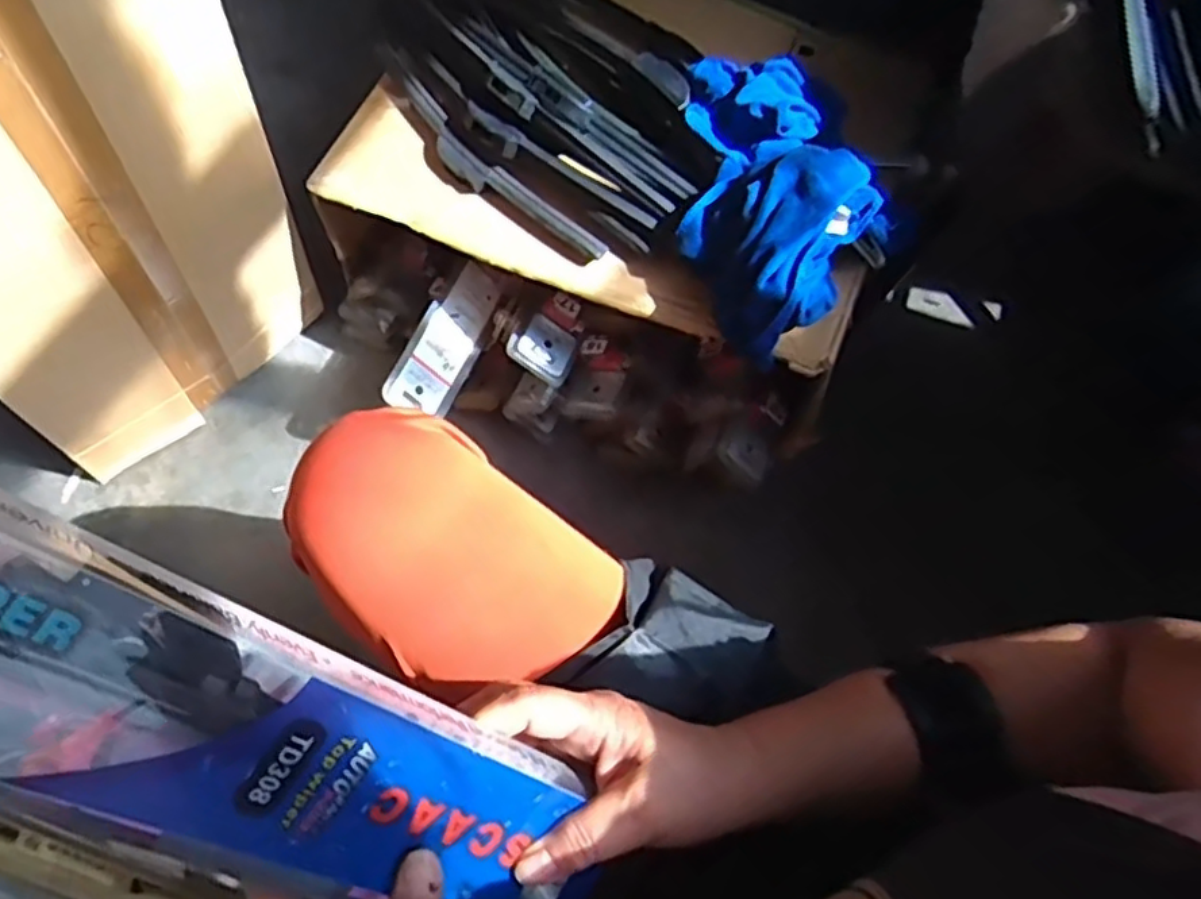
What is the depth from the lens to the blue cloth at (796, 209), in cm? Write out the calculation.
Edge pixels: (770, 58), (770, 362)
Actual span across the line of sight ~ 26.9 cm
Span in pixels = 362 - 58 = 304 px
Focal length ~ 810 px
Distance = focal length * actual span / span in pixels = 810 * 26.9 / 304 = 71.7 cm
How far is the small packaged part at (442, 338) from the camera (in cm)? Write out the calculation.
Edge pixels: (488, 269), (407, 409)
Actual span across the line of sight ~ 17.1 cm
Span in pixels = sqrt((488 - 407)**2 + (409 - 269)**2) = 162 px
Distance = focal length * actual span / span in pixels = 810 * 17.1 / 162 = 85.5 cm
